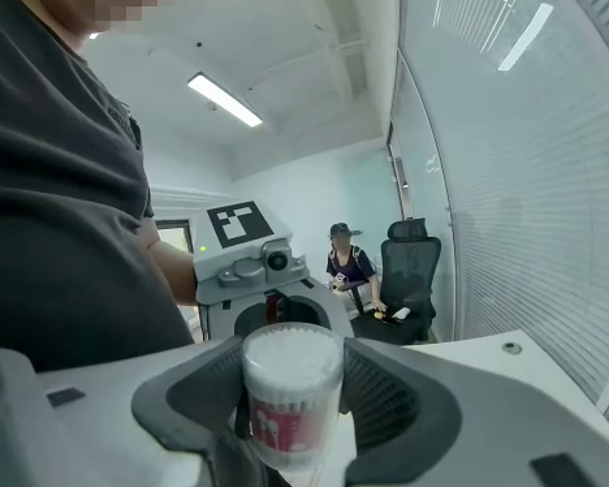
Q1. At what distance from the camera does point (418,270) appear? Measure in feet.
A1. 4

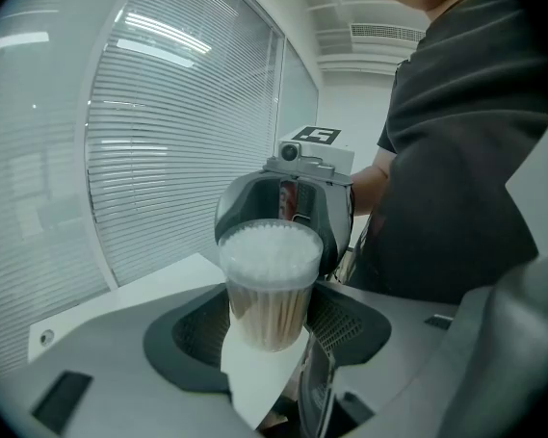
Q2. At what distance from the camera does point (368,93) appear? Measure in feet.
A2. 5

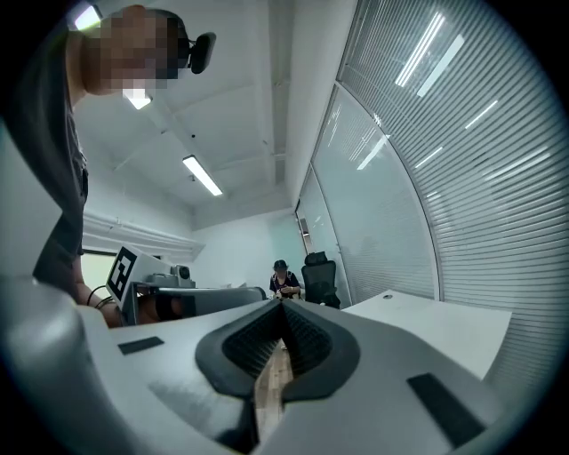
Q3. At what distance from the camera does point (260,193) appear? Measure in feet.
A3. 13

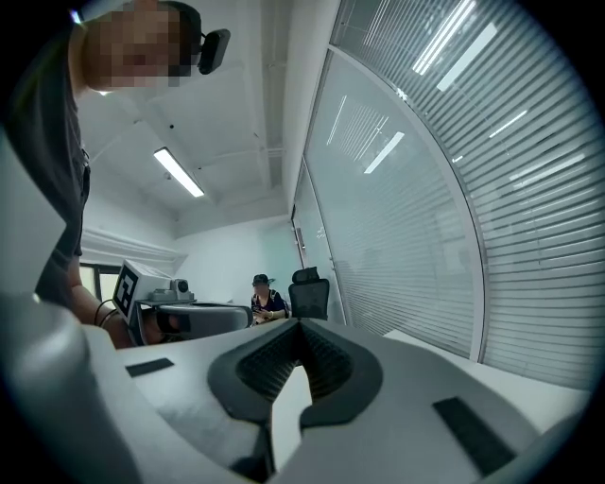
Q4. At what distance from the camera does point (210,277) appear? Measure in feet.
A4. 10

